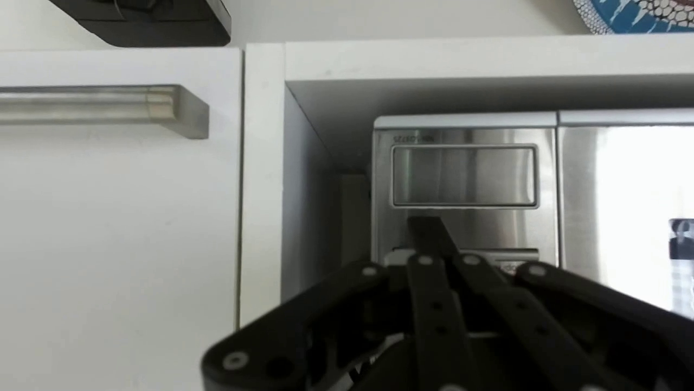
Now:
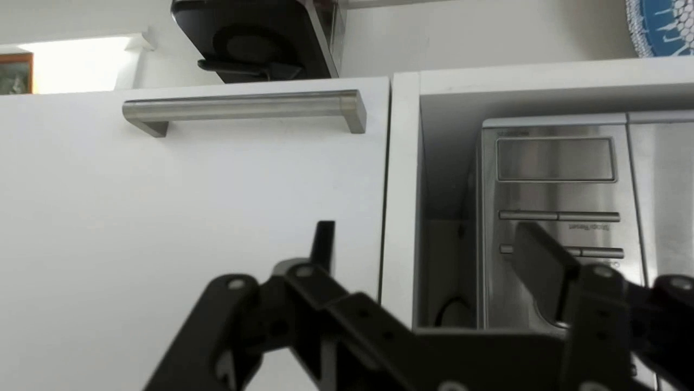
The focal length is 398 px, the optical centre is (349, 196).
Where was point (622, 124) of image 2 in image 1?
[551, 127]
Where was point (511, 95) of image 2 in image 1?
[411, 82]
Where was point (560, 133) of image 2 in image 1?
[474, 138]
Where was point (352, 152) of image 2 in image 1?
[190, 168]
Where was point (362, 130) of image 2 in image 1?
[203, 135]
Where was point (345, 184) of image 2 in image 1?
[182, 217]
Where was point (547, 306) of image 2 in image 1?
on the gripper
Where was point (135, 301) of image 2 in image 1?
out of view
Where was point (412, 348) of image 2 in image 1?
on the gripper
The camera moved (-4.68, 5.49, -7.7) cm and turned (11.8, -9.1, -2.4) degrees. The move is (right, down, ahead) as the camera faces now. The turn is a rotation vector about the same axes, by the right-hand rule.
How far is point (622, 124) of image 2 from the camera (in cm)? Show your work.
Match in image 1: (551, 127)
Lens distortion: small
Without the rotation = (551, 127) rotated by (-11.8, 9.1, 2.4) degrees = (636, 218)
Disparity in y = 218 - 124 = 94 px
Pixels from centre = 218 - 196 = 22 px
Depth = (focal length * move down - pixels from centre * move ahead) / disparity = (398 * 5.49 - 22 * (-7.7)) / 94 = (2185.02 - (-169.4)) / 94 = 2354.42 / 94 = 25.0 cm
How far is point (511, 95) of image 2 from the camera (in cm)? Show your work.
Match in image 1: (411, 82)
Lens distortion: small
Without the rotation = (411, 82) rotated by (-11.8, 9.1, 2.4) degrees = (478, 168)
Disparity in y = 168 - 95 = 73 px
Pixels from centre = 168 - 196 = -28 px
Depth = (focal length * move down - pixels from centre * move ahead) / disparity = (398 * 5.49 - (-28) * (-7.7)) / 73 = (2185.02 - 215.6) / 73 = 1969.42 / 73 = 27.0 cm
